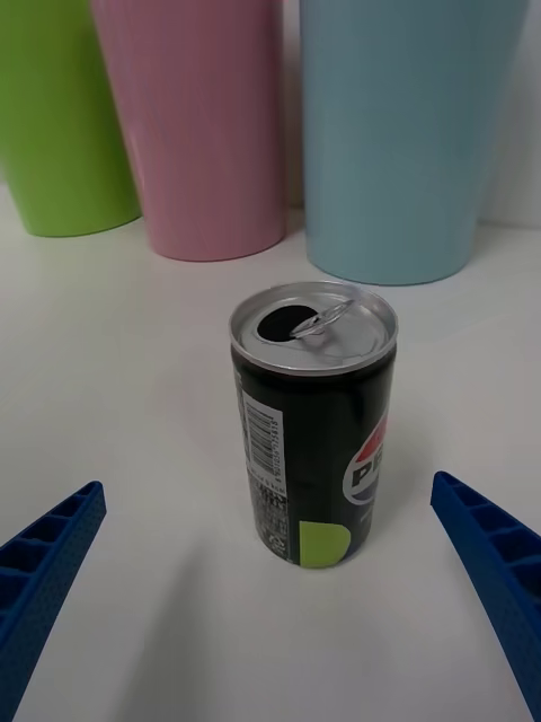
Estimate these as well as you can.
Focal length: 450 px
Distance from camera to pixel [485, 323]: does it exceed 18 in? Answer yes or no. No.
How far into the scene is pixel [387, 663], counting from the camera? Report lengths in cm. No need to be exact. 15 cm.
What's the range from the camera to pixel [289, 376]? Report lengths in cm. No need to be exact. 12 cm.
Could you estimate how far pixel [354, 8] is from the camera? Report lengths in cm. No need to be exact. 27 cm.
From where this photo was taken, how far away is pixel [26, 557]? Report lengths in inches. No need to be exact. 4 in.
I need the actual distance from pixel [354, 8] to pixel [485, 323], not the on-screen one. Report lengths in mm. 219 mm.
